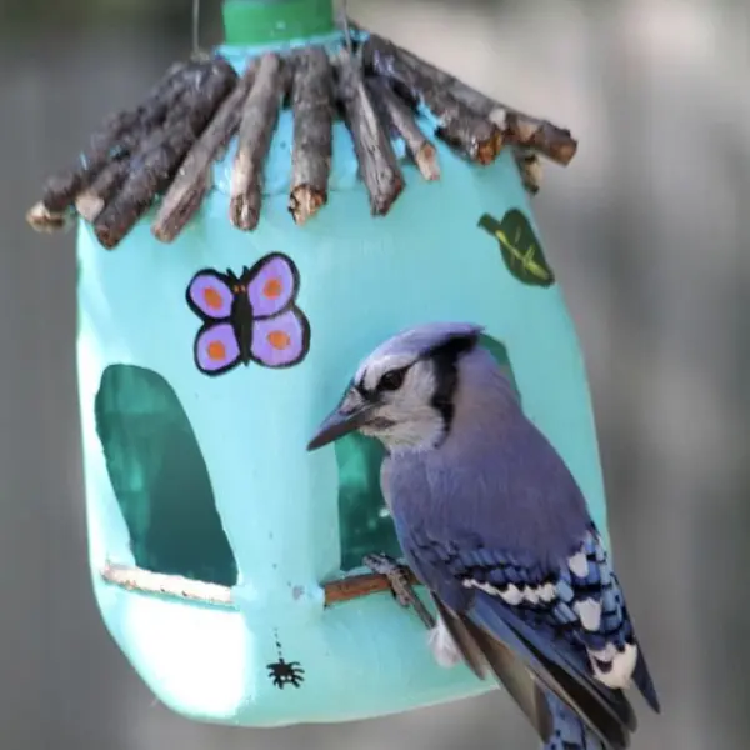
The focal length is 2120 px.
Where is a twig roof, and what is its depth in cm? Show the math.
Position in the image: (251, 114)
Opposite edges: (45, 185), (563, 129)
Size in pixels = √((563 - 45)² + (185 - 129)²) = 521 px
Real size ≈ 16.9 cm
Distance from the camera = focal length × real size / size in pixels = 2120 × 16.9 / 521 = 68.8 cm
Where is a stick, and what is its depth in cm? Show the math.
Position in the image: (503, 115)
Opposite edges: (378, 38), (573, 155)
Size in pixels = √((573 - 378)² + (155 - 38)²) = 227 px
Real size ≈ 7.5 cm
Distance from the camera = focal length × real size / size in pixels = 2120 × 7.5 / 227 = 70.0 cm
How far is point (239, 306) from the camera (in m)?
0.668
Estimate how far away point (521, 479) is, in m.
0.660
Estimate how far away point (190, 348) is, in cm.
67.6
